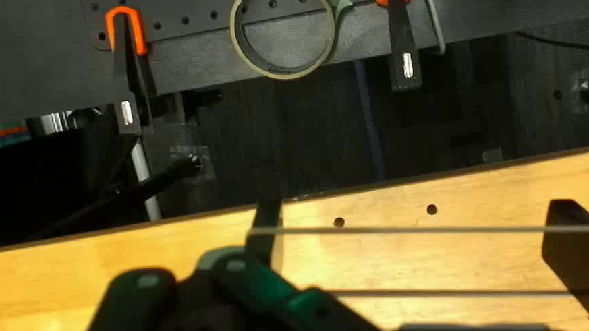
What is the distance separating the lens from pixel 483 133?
117.5cm

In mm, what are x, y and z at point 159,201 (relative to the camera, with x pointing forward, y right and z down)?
(1353, -359, 95)

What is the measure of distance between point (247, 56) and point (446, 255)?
23.7 centimetres

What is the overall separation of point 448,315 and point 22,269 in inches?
15.63

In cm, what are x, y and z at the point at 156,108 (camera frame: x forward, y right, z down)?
(44.0, -12.1, -5.0)

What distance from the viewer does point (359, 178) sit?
124.9 centimetres

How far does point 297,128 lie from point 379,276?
82.6cm

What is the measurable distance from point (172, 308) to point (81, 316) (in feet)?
1.45

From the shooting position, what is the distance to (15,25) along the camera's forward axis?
440 millimetres

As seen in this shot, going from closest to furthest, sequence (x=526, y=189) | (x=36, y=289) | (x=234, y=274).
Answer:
(x=234, y=274) < (x=526, y=189) < (x=36, y=289)

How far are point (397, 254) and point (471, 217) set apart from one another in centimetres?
7.1

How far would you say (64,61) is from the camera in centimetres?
44.0

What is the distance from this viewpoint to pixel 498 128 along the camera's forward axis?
1.17 metres

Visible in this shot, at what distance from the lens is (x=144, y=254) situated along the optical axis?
465 millimetres

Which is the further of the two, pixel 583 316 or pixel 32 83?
pixel 32 83

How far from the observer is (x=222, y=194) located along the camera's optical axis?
1317mm

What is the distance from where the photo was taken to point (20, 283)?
49.3cm

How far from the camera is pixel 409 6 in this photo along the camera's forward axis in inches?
15.24

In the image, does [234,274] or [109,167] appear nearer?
[234,274]

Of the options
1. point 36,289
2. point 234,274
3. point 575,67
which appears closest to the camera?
point 234,274

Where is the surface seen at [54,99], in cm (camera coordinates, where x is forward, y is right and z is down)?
(45.2, -21.2, -5.9)

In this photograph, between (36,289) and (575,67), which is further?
(575,67)

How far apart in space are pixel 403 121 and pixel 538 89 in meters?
0.32
